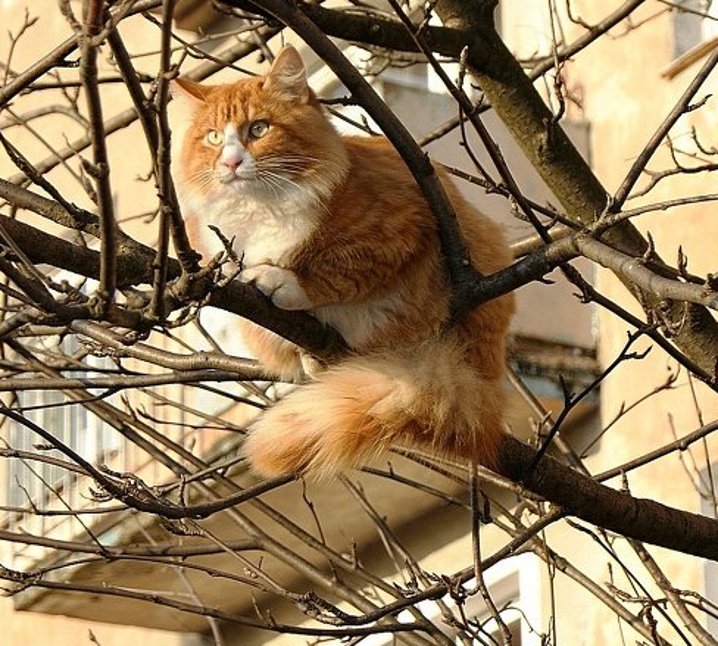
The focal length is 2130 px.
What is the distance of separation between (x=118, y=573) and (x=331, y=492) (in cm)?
159

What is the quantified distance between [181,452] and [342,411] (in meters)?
1.25

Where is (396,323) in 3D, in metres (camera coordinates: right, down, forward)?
(0.09, 0.00, 5.13)

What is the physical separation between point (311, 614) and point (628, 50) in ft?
16.5

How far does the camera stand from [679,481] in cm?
909

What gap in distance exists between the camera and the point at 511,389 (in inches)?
272

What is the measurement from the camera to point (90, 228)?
15.1 ft

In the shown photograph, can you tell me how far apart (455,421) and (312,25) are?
1199 millimetres

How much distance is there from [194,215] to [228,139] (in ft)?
0.97

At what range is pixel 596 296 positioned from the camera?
16.3 feet

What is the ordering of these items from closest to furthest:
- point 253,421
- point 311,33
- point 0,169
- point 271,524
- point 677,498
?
point 311,33 < point 253,421 < point 677,498 < point 271,524 < point 0,169

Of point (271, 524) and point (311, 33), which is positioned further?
point (271, 524)

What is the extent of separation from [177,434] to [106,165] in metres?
8.09

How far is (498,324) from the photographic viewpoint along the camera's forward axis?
5.36 meters

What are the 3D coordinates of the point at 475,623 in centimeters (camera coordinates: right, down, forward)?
(32, 82, 583)

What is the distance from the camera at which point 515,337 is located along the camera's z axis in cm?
923

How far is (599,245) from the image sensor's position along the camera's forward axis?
4307 millimetres

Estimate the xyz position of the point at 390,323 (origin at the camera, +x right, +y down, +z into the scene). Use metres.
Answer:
(0.08, 0.00, 5.14)

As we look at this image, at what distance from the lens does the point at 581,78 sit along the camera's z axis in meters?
10.4

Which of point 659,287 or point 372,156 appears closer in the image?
point 659,287

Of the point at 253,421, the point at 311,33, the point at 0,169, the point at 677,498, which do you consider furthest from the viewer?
the point at 0,169

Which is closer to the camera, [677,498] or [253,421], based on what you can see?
[253,421]

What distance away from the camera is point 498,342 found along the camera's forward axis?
17.5ft
